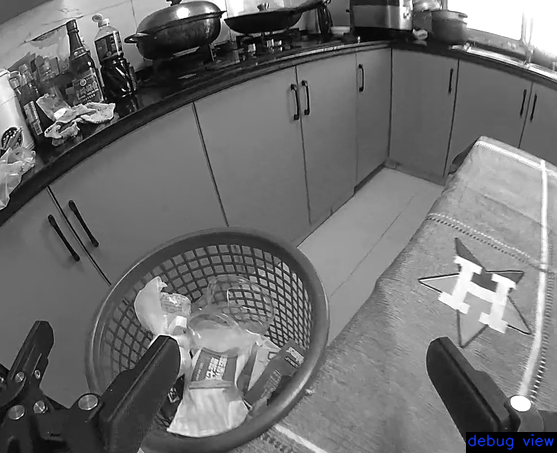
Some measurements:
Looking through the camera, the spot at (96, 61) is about 0.639 m away.
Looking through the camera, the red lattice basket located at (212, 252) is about 0.309 m away.
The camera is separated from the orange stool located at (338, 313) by 0.399 m.
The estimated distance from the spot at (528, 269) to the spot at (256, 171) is 0.820 m.
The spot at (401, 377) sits 0.157 m from the camera.
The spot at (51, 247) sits 0.512 m from the camera.
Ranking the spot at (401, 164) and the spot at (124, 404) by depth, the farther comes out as the spot at (401, 164).
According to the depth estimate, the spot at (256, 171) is 0.937 m from the camera.
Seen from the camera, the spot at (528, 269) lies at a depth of 0.202 m.
